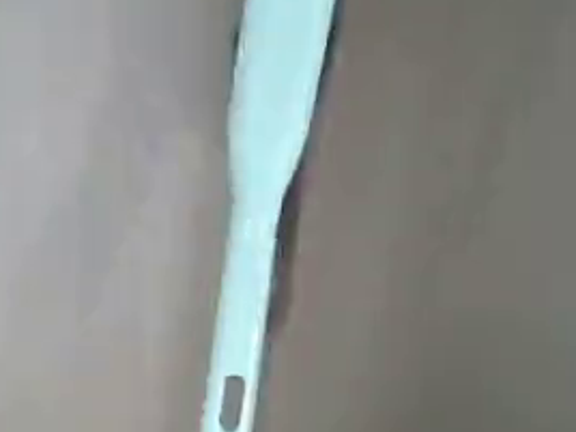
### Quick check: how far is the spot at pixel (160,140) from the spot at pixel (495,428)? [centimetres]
Approx. 26.0 cm

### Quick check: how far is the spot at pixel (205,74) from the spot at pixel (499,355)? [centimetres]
Approx. 23.2 cm

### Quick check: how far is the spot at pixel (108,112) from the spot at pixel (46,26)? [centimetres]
Approx. 5.5 cm

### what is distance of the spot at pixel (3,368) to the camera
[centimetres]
Approx. 47.6 cm

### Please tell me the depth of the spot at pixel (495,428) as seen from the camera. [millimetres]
Approx. 514 mm

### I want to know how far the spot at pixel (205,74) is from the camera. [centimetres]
Approx. 43.3 cm

